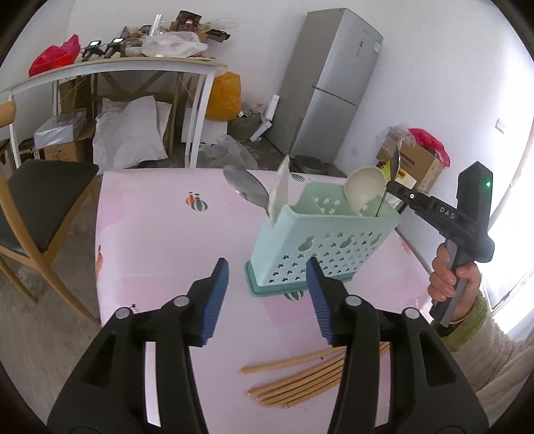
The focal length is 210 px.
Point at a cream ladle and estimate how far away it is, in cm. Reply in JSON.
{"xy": [364, 190], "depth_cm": 23.9}
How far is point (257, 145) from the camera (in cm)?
196.6
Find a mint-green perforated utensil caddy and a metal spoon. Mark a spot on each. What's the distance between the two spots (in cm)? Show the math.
Mint-green perforated utensil caddy: pixel (320, 246), depth ≈ 21.1 cm
Metal spoon: pixel (247, 190), depth ≈ 20.9 cm
Offset across the image ≈ 9.6 cm
Depth offset = 21.1 - 20.9 = 0.2 cm
Distance = √(offset across the image² + depth offset²) = √(9.6² + 0.2²) = 9.6 cm
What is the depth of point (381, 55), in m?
1.364
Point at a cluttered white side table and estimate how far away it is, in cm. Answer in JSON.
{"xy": [134, 66], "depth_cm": 48.8}
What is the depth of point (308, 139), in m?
1.809
